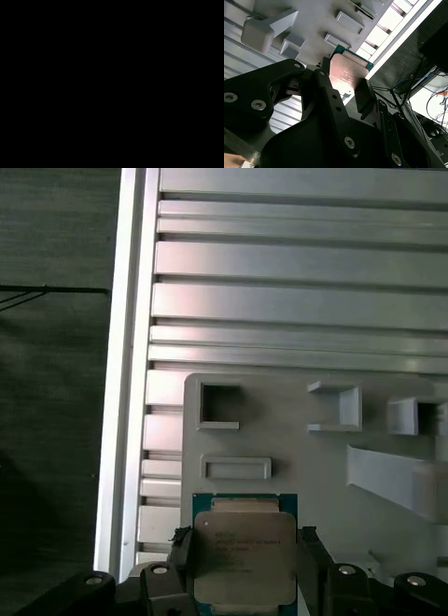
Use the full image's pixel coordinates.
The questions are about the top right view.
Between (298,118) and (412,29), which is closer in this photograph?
(412,29)

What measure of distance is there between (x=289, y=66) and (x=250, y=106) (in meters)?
0.046

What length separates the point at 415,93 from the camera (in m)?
1.243

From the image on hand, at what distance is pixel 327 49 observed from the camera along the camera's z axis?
301 millimetres

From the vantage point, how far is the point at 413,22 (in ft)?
0.888

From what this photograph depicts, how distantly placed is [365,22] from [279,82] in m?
0.231

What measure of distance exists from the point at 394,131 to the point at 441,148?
202.9 cm

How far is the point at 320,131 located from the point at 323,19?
0.809 feet

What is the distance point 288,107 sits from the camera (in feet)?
1.365

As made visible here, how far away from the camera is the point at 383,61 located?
12.63 inches

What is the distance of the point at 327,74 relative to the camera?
0.113m

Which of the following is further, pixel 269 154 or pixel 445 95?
pixel 445 95

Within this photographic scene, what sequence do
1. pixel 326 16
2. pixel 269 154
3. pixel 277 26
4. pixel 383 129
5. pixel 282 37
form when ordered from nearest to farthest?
pixel 269 154, pixel 383 129, pixel 277 26, pixel 326 16, pixel 282 37

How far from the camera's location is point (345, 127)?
69mm

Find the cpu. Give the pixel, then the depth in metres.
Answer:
[348,73], 0.145 metres

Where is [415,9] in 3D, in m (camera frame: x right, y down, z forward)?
(0.149, -0.140, 0.257)

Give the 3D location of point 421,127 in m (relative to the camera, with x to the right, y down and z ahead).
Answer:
(0.633, 0.323, 1.014)

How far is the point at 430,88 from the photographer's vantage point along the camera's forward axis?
1.208m
